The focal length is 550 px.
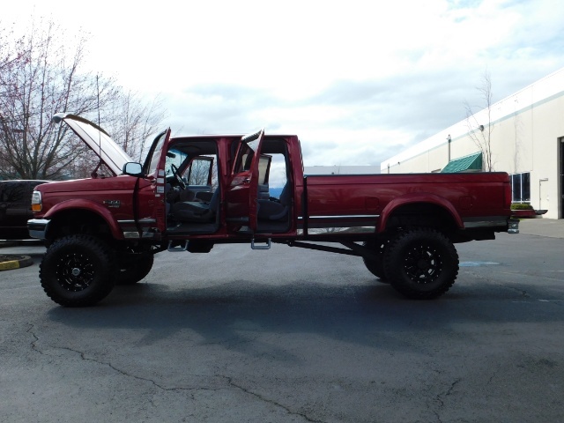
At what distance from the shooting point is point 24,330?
567 centimetres

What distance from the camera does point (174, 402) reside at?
3.67 metres

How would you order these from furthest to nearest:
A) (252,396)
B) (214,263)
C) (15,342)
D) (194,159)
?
(214,263), (194,159), (15,342), (252,396)

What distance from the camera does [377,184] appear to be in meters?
6.95

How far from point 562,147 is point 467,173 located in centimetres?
2441

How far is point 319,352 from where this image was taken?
475 centimetres

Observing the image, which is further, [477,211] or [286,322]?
[477,211]

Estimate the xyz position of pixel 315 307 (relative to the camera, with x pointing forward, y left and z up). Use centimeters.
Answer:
(666, -40, -117)

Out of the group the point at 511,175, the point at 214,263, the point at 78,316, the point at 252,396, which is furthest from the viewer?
the point at 511,175

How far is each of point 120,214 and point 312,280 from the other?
132 inches

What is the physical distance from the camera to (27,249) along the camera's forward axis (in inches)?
601

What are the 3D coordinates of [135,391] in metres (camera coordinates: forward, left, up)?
(3.88, 1.03, -1.27)

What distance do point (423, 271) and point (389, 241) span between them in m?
0.57

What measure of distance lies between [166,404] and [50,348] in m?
1.93

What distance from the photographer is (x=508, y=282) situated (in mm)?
8375

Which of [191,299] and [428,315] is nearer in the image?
[428,315]

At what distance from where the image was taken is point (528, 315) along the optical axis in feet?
19.8

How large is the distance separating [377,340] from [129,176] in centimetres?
381

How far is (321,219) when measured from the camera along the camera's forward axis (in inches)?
276

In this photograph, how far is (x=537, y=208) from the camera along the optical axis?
3077 cm

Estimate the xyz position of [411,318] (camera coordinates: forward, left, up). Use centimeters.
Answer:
(602, -141, -117)

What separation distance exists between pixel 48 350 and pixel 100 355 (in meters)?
0.55

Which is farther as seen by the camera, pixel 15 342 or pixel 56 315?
pixel 56 315
